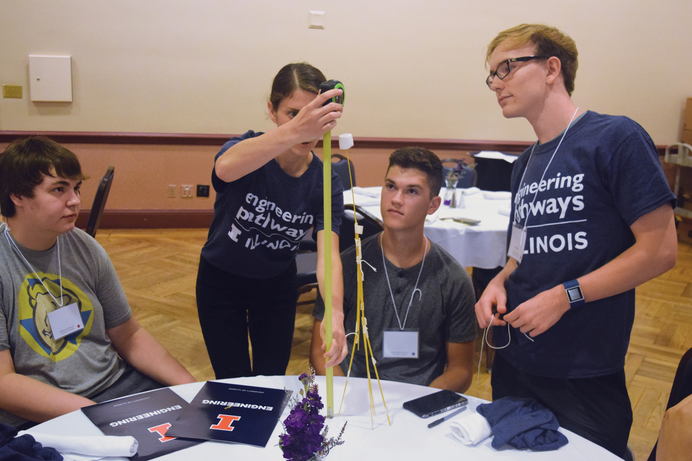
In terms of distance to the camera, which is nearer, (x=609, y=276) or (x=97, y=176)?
(x=609, y=276)

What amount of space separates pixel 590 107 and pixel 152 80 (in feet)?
15.3

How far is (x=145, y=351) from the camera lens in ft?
5.20

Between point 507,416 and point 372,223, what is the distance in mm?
1489

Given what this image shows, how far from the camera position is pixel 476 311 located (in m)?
1.36

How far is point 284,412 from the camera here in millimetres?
1159

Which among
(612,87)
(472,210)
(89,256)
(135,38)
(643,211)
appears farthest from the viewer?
(612,87)

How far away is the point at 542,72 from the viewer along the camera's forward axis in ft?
4.28

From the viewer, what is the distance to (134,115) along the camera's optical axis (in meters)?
5.08

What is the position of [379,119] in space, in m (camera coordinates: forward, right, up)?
(5.52, 0.35, 1.17)

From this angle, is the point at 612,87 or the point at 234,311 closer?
the point at 234,311

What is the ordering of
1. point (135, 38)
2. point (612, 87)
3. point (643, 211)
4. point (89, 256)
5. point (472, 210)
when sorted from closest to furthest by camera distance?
point (643, 211) → point (89, 256) → point (472, 210) → point (135, 38) → point (612, 87)

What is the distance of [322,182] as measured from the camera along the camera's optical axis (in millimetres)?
1517

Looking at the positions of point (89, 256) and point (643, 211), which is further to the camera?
point (89, 256)

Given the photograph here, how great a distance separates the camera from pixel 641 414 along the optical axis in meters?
2.40

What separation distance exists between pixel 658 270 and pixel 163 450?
1118mm

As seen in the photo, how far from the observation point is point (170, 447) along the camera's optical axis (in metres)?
1.02

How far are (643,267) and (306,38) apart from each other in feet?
15.1

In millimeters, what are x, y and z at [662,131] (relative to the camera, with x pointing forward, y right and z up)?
(6016, 3614, 1131)

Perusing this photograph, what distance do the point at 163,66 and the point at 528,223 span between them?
180 inches

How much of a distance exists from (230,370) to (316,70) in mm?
993

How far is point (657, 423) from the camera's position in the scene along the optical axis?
2.33 meters

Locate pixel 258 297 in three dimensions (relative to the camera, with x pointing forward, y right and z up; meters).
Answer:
(1.71, -0.28, -0.22)
